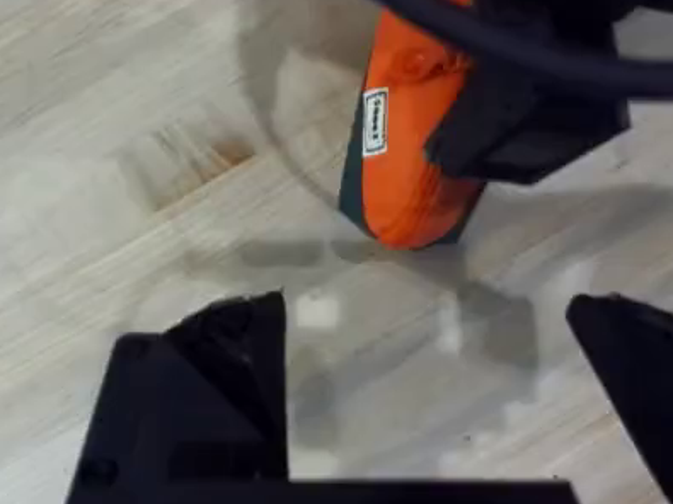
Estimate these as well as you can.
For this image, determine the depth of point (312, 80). 39.4 cm
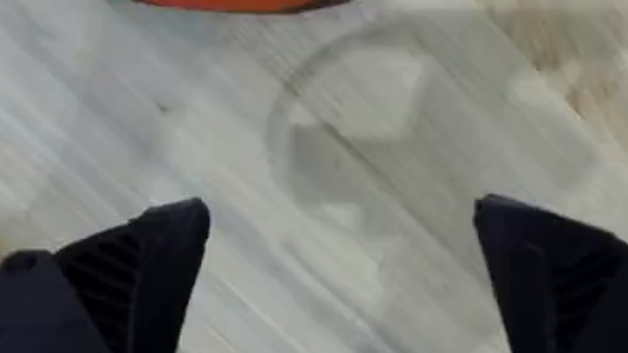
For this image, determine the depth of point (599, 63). 39.9 cm
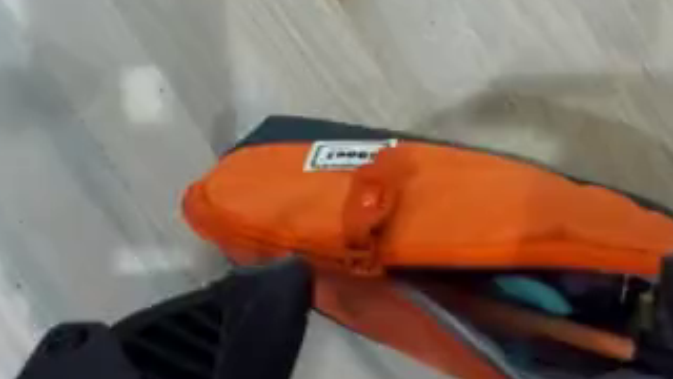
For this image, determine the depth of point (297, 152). 34.4 cm
